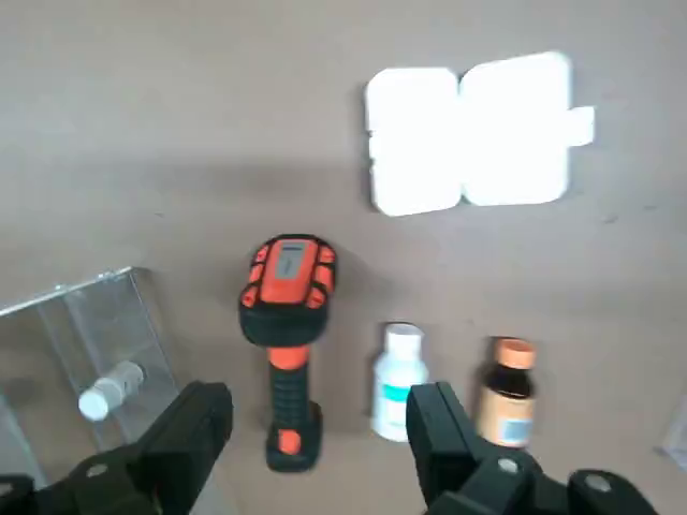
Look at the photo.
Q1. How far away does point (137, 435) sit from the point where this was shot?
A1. 0.430m

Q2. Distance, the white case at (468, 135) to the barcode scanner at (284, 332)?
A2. 0.205m

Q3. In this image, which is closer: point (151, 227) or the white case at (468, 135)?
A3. The white case at (468, 135)

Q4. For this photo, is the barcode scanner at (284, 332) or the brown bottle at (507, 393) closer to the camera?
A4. The barcode scanner

